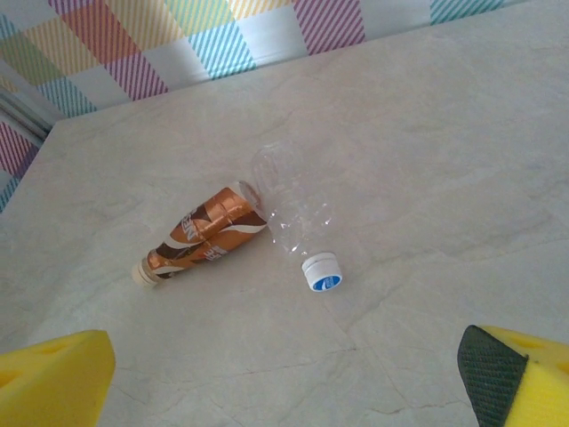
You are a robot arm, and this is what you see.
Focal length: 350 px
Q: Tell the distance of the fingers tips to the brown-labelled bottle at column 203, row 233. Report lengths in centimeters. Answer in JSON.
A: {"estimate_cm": 27.1}
